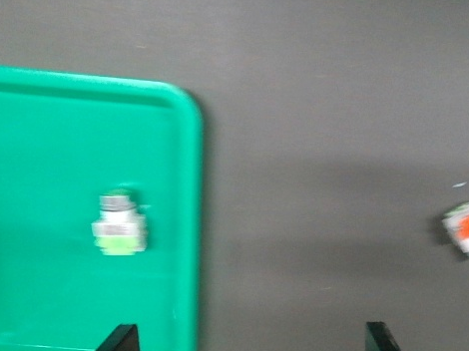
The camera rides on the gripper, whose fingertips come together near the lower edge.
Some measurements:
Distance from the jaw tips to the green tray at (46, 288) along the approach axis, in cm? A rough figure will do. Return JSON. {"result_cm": 25}
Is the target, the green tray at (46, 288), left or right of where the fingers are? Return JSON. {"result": "left"}
